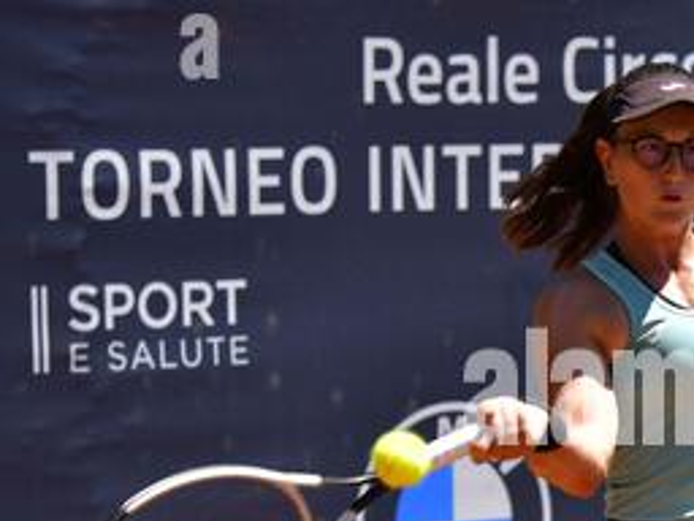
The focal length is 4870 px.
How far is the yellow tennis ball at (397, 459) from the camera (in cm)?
766.7
